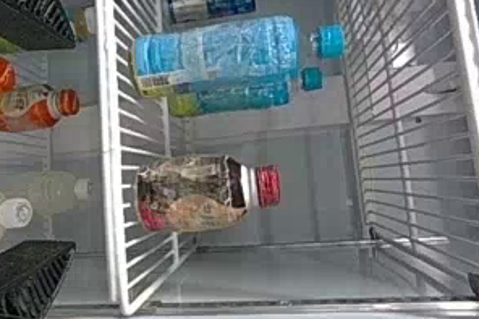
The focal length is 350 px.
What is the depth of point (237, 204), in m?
0.30
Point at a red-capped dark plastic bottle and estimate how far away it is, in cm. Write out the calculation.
Pixel: (191, 193)
Edges: (136, 194), (279, 194)
Size in pixels = 279 - 136 = 143 px
Actual size ≈ 12.6 cm
Distance = focal length × actual size / size in pixels = 350 × 12.6 / 143 = 30.8 cm
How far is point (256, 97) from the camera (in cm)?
45.5
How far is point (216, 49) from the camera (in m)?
0.33
